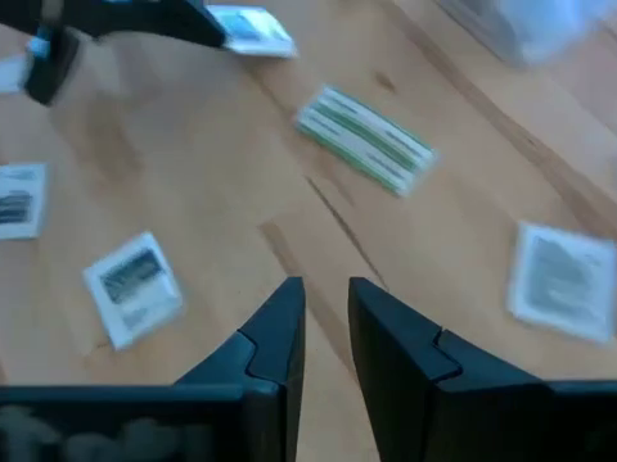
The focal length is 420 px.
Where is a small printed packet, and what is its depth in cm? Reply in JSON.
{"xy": [130, 280], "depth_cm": 25.8}
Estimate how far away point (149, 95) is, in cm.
30.5
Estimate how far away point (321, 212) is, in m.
0.26
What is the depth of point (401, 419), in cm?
7.3
